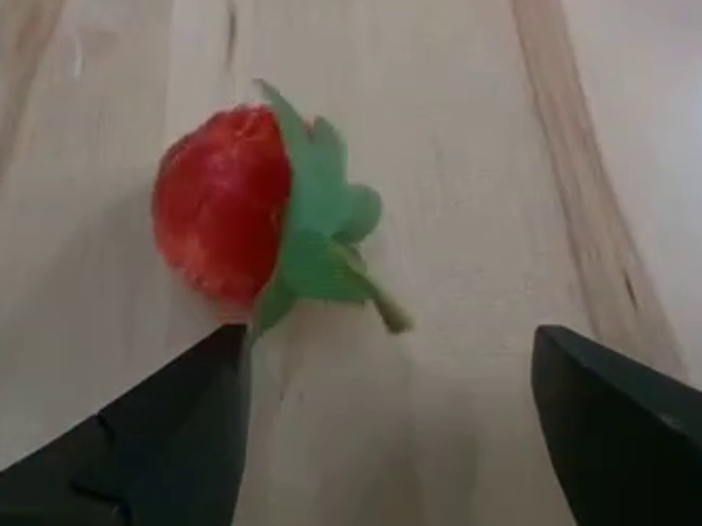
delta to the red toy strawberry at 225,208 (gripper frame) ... 0.03 meters left; 0.02 meters up; 0.01 meters forward
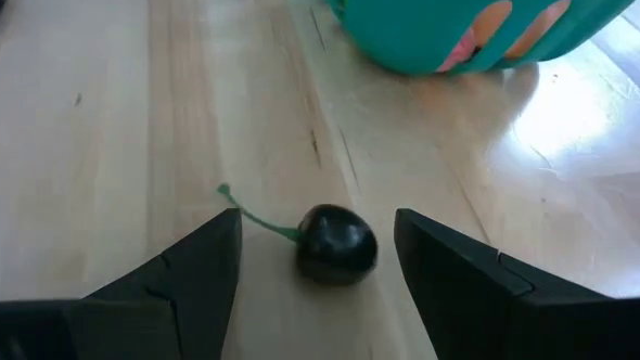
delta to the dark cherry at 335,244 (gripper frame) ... 0.00 meters right; 0.00 meters down; 0.01 meters back
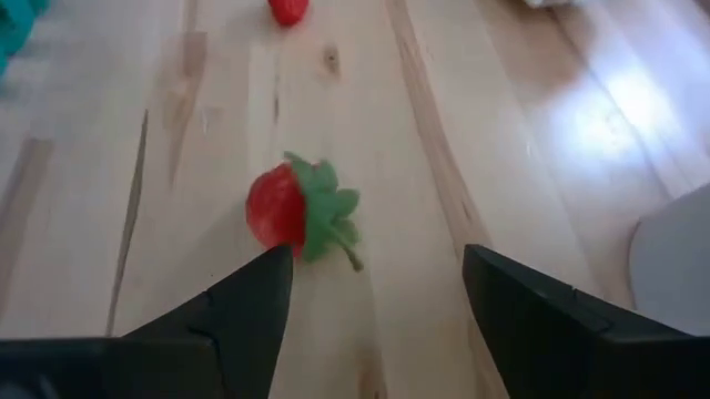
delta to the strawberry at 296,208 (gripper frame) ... 0.03 meters left; 0.01 meters up; 0.02 meters forward
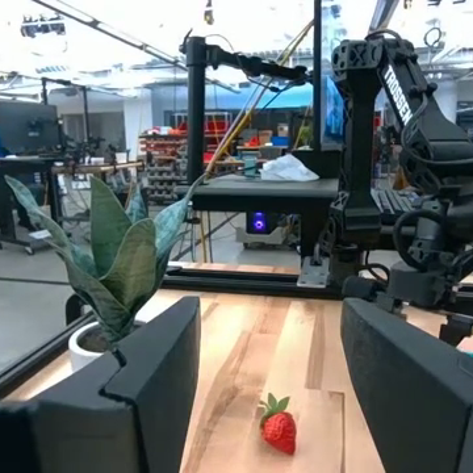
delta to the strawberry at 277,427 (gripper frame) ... 0.02 meters right; 0.21 meters down; 0.18 meters forward
